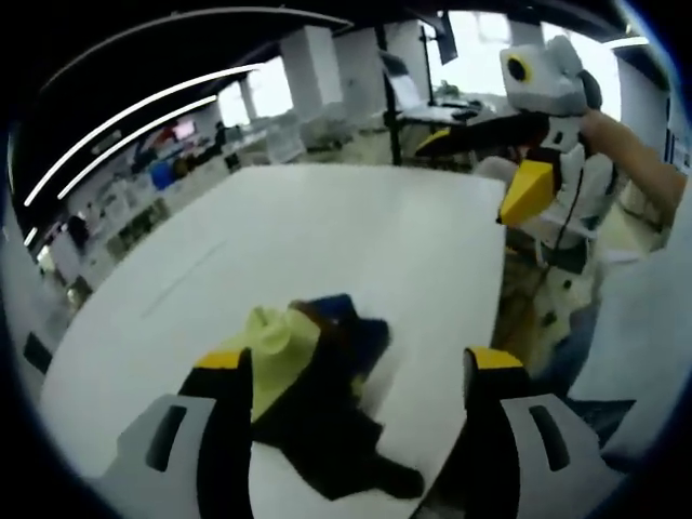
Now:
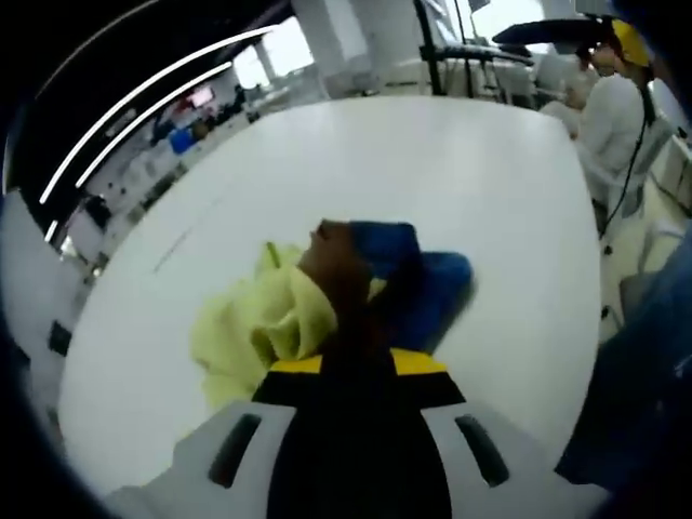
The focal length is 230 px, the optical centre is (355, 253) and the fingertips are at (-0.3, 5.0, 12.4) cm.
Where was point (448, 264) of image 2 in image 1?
[373, 328]
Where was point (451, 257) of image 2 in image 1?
[376, 324]
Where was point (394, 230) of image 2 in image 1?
[338, 301]
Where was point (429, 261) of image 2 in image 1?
[361, 325]
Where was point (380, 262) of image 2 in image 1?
[328, 325]
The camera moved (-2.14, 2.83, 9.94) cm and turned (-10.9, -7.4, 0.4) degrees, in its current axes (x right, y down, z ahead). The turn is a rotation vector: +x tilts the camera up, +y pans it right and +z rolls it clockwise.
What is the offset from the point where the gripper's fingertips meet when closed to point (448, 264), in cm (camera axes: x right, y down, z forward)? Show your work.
Same point in image 1: (373, 328)
Lens distortion: too large to triangulate
Depth by eye ≈ 15.9 cm
Right of the camera ≈ 6.8 cm
Down from the camera ≈ 0.8 cm
Offset = (right, down, depth) − fingertips = (6.8, 0.8, 15.9) − (-0.3, 5.0, 12.4) = (7.1, -4.2, 3.5) cm
Between the fingers? no
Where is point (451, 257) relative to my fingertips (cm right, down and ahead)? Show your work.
Same point in image 1: (376, 324)
Lens distortion: too large to triangulate
Depth by eye ≈ 16.4 cm
Right of the camera ≈ 7.3 cm
Down from the camera ≈ 0.3 cm
Offset = (right, down, depth) − fingertips = (7.3, 0.3, 16.4) − (-0.3, 5.0, 12.4) = (7.6, -4.7, 4.0) cm
Between the fingers? no
